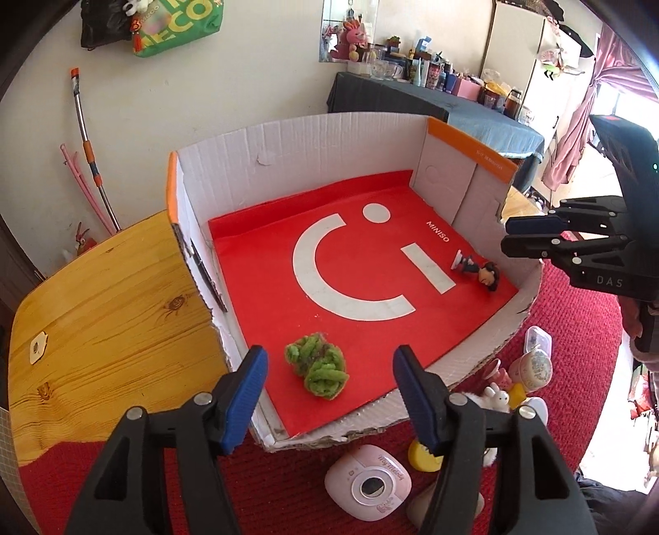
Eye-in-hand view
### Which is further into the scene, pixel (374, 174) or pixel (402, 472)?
Pixel (374, 174)

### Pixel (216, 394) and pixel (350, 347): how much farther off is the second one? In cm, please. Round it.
About 11 centimeters

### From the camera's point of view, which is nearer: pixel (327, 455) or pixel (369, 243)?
Pixel (327, 455)

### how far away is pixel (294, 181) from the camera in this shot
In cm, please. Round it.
About 24 centimeters

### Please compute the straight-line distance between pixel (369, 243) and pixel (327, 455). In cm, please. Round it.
About 20 centimeters

